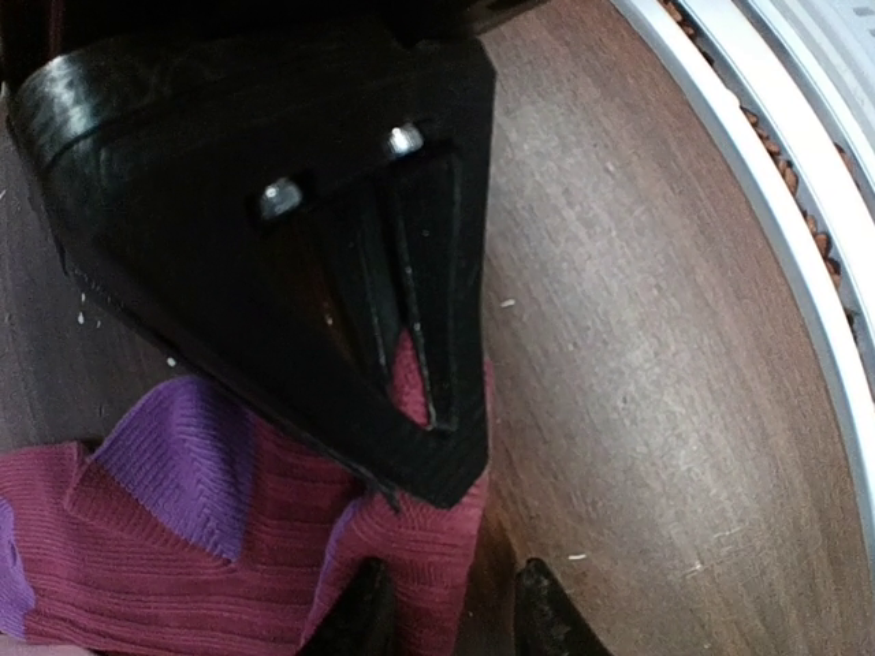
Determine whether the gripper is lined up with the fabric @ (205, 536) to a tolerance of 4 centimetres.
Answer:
nope
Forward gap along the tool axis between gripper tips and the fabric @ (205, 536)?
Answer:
About 0.9 centimetres, forward only.
